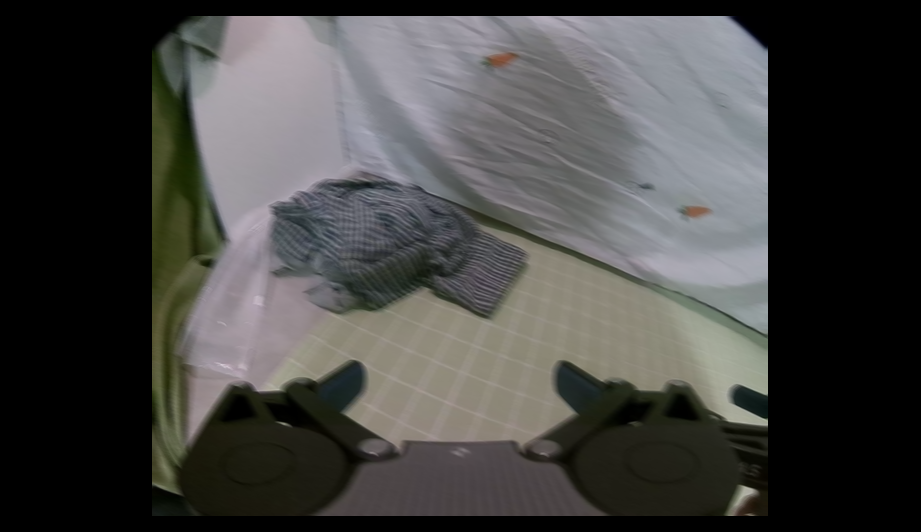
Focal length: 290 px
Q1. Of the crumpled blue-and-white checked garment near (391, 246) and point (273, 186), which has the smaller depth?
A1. crumpled blue-and-white checked garment near (391, 246)

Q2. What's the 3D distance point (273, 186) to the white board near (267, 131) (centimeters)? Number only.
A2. 14.3

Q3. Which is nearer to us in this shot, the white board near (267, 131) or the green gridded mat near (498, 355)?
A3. green gridded mat

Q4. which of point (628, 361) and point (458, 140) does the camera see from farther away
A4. point (458, 140)

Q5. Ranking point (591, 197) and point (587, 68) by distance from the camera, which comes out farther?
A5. point (591, 197)

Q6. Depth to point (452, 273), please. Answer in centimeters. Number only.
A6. 43.7

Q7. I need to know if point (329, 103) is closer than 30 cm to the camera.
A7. no

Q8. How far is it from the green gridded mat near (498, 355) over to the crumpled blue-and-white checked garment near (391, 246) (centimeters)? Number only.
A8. 22.6

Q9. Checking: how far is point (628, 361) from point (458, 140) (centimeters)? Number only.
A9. 53.9

